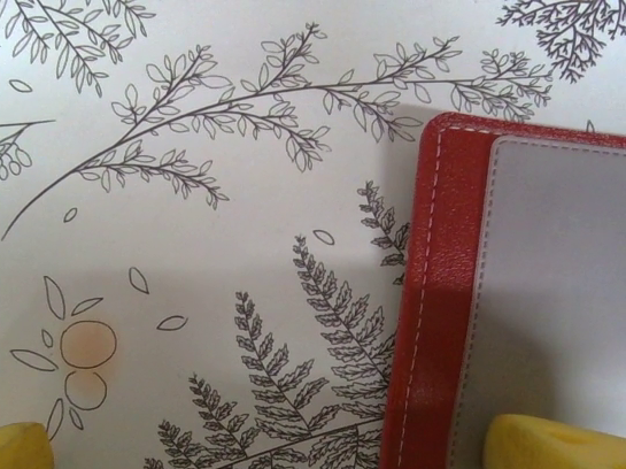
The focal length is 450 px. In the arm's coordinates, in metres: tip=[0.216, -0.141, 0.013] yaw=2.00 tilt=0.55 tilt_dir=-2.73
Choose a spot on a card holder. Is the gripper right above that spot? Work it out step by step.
Card holder: at (414, 345)
Spot straight below the gripper: (270, 435)
Offset right in the picture: about 0.030 m
Offset up in the picture: about 0.019 m
Picture right, in the arm's axes = (cos(yaw), sin(yaw)) = (cos(2.00), sin(2.00)) = (-0.416, 0.909)
Picture up, in the arm's axes = (-sin(yaw), cos(yaw)) = (-0.909, -0.416)
Move = offset right * picture right + offset up * picture up = 0.030 * (-0.416, 0.909) + 0.019 * (-0.909, -0.416) = (-0.030, 0.019) m
New position = tip + move = (0.216, -0.141) + (-0.030, 0.019) = (0.186, -0.122) m
Length of the move = sqrt((-0.030)^2 + 0.019^2) = 0.036 m
Lined up (within 0.02 m)? 0.036 >= 0.02, so no
